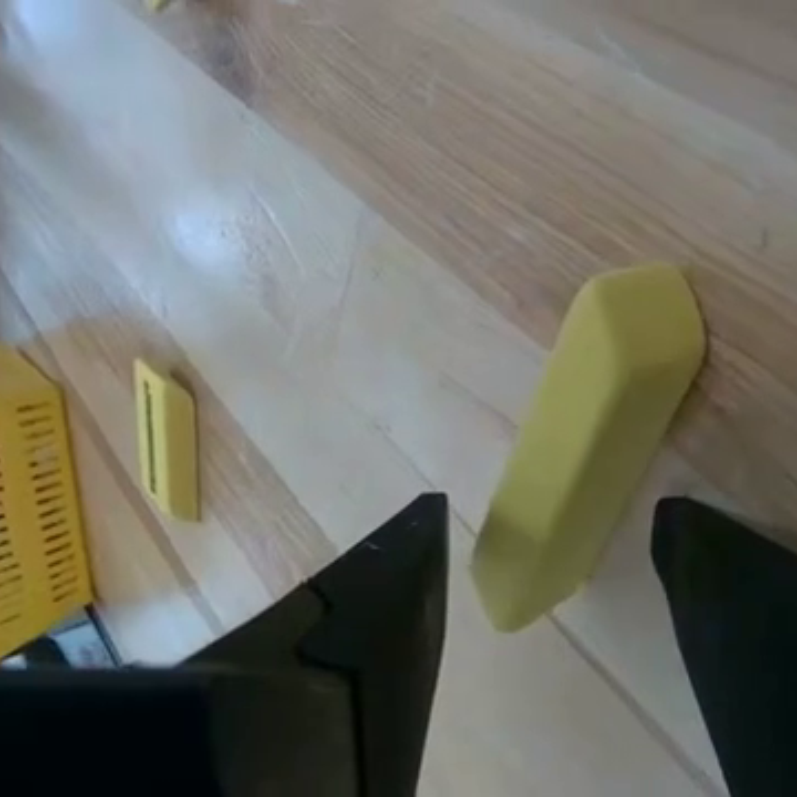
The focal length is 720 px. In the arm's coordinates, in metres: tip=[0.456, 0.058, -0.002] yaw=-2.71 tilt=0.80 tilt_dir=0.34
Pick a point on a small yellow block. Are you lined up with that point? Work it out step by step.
Small yellow block: pixel (590, 443)
Spot straight below the gripper: (559, 523)
Offset right in the image: about 0.005 m
Offset up in the image: about 0.014 m
Image right, in the arm's axes = (cos(yaw), sin(yaw)) = (cos(-2.71), sin(-2.71)) = (-0.908, -0.418)
Image up, in the arm's axes = (-sin(yaw), cos(yaw)) = (0.418, -0.908)
Move = offset right * image right + offset up * image up = 0.005 * (-0.908, -0.418) + 0.014 * (0.418, -0.908) = (0.001, -0.015) m
Goal = tip + move = (0.456, 0.058) + (0.001, -0.015) = (0.457, 0.043) m
Length of the move = sqrt(0.001^2 + (-0.015)^2) = 0.015 m
Lined up (within 0.02 m)? 0.015 < 0.02, so yes
